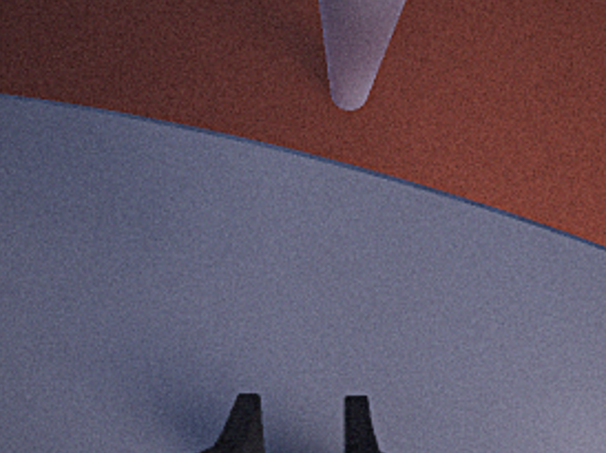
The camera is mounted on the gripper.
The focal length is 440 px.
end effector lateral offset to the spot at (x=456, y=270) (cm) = right by 6
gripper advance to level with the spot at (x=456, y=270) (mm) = 55
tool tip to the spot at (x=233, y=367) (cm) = 7
